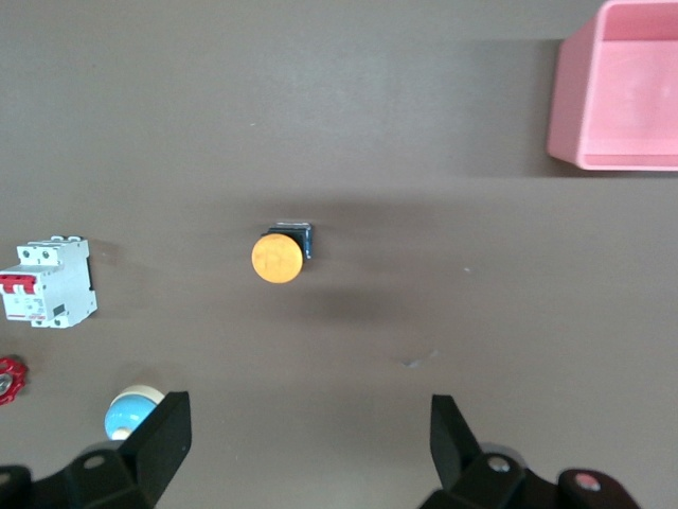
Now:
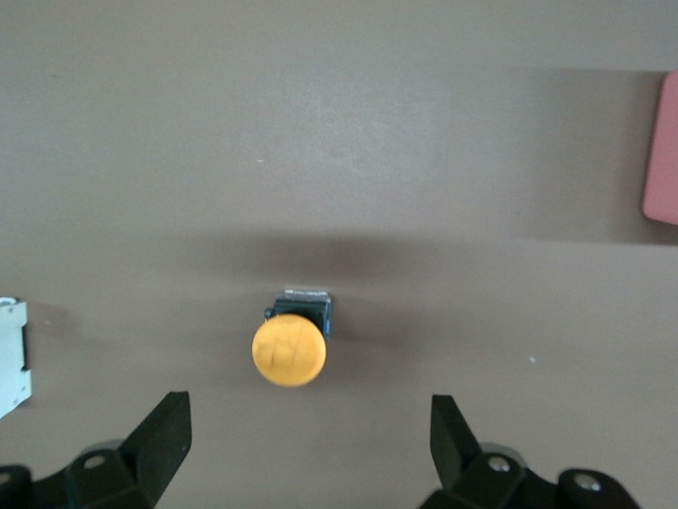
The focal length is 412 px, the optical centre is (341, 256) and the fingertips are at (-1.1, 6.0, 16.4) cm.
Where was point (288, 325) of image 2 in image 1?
[275, 240]
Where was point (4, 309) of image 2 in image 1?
[73, 244]
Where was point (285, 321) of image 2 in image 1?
[272, 238]
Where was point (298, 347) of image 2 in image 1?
[282, 255]
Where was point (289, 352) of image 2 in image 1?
[277, 259]
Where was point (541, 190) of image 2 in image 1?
[469, 138]
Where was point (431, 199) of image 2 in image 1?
[384, 149]
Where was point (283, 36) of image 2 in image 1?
[264, 25]
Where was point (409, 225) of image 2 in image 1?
[368, 169]
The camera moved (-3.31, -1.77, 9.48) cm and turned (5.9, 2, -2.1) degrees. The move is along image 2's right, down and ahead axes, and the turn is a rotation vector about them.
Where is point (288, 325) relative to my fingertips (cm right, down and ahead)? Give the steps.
Match in image 1: (275, 240)
Lens distortion: small
Without the rotation = (275, 240) rotated by (-5.9, -2, 2.1) degrees = (260, 280)
Parallax in y = 280 - 325 = -45 px
Pixels from centre = 280 - 256 = 24 px
Depth = (focal length · move down - pixels from centre · move ahead) / parallax = (412 · (-1.77) - 24 · 9.48) / (-45) = (-729.24 - 227.52) / (-45) = -956.76 / (-45) = 21.3 cm
Right of the camera = (x - centre x) · depth / focal length = (288 - 341) · 21.3 / 412 = -2.7 cm
Down from the camera = (y - centre y) · depth / focal length = (325 - 256) · 21.3 / 412 = 3.6 cm
Offset = (right, down, depth) - fingertips = (-2.7, 3.6, 21.3) - (-1.1, 6.0, 16.4) = (-1.6, -2.4, 4.9) cm
Between the fingers? no
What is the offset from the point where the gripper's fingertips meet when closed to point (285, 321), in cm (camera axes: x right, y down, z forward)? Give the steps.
Match in image 1: (272, 238)
Lens distortion: small
Without the rotation = (272, 238) rotated by (-5.9, -2, 2.1) degrees = (257, 278)
Parallax in y = 278 - 321 = -43 px
Pixels from centre = 278 - 256 = 22 px
Depth = (focal length · move down - pixels from centre · move ahead) / parallax = (412 · (-1.77) - 22 · 9.48) / (-43) = (-729.24 - 208.56) / (-43) = -937.8 / (-43) = 21.8 cm
Right of the camera = (x - centre x) · depth / focal length = (285 - 341) · 21.8 / 412 = -3.0 cm
Down from the camera = (y - centre y) · depth / focal length = (321 - 256) · 21.8 / 412 = 3.4 cm
Offset = (right, down, depth) - fingertips = (-3.0, 3.4, 21.8) - (-1.1, 6.0, 16.4) = (-1.9, -2.6, 5.4) cm
Between the fingers? no
